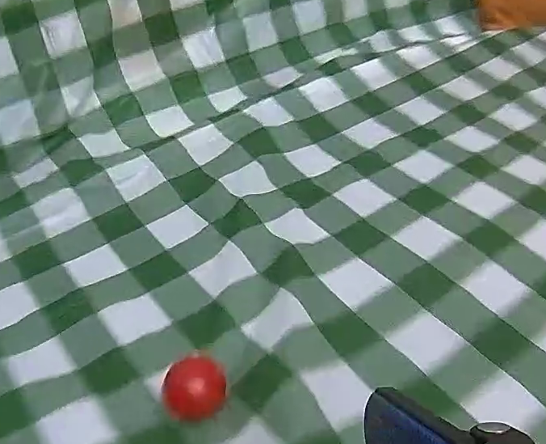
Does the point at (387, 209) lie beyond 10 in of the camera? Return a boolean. True
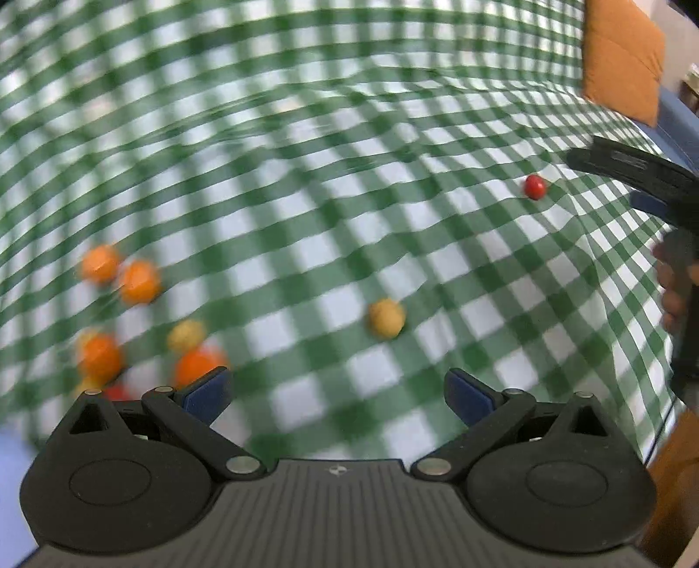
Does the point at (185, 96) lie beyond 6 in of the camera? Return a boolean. True
